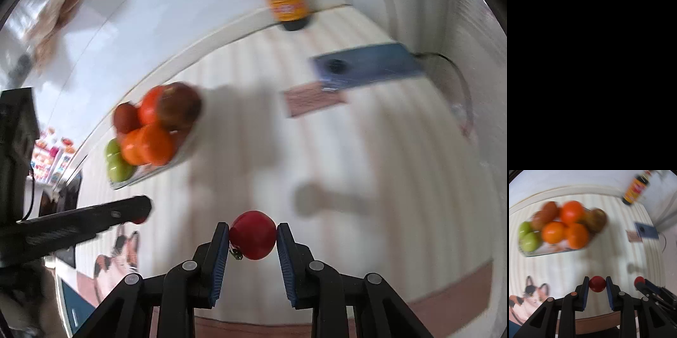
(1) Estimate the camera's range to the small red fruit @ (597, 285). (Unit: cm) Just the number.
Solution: 11.1
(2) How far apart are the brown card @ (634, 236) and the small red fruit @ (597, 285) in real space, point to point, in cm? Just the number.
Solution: 26.6
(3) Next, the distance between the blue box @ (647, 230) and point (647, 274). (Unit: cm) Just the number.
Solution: 20.4
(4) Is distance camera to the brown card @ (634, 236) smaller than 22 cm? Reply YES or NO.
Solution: NO
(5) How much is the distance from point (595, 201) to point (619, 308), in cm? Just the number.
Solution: 36.5
